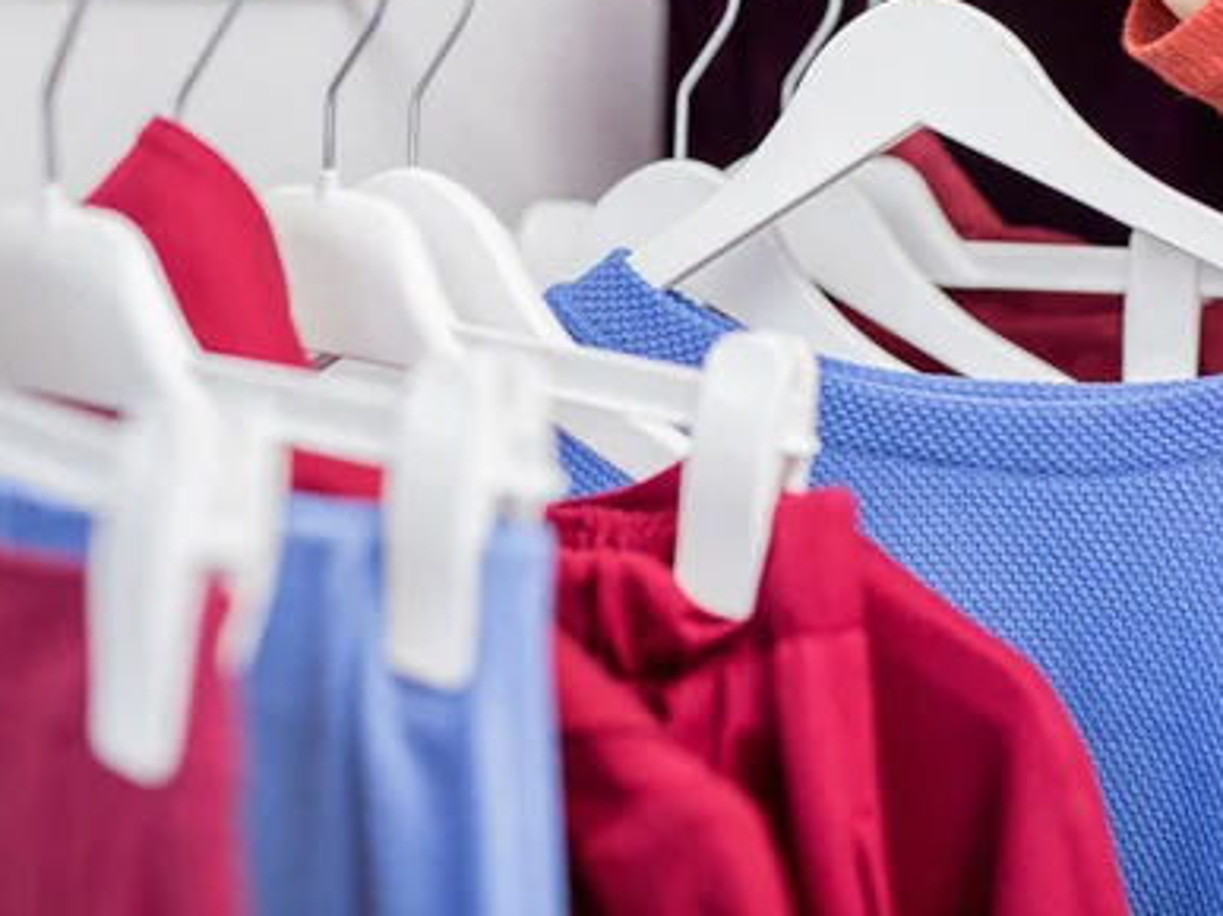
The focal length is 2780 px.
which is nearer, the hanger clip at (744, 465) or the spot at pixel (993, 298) hanger clip at (744, 465)
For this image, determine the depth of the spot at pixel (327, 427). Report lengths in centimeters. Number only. 78.8
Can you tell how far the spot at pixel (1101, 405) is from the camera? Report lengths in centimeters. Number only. 99.3
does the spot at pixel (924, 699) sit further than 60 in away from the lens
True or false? False
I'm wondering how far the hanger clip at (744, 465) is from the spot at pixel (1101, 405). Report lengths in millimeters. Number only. 200
